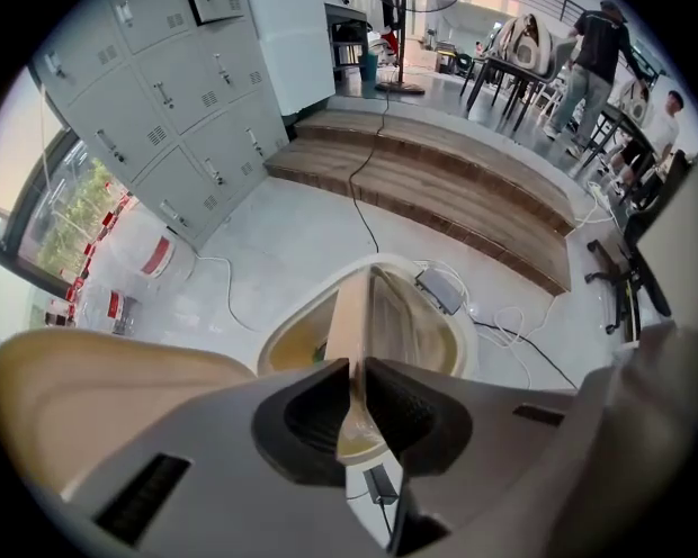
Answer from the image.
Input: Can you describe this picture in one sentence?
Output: A fisheye view past a grey gripper shows a rounded, open container on a pale floor, with grey lockers and large water bottles on the left, wooden steps ahead, and people near tables in the background.
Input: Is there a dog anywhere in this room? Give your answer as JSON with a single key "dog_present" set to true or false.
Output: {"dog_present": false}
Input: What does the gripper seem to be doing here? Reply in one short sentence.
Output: It seems to be holding a beige piece over an open, rounded container on the floor.
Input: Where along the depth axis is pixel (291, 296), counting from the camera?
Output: The camera is 65.4 centimetres from pixel (291, 296).
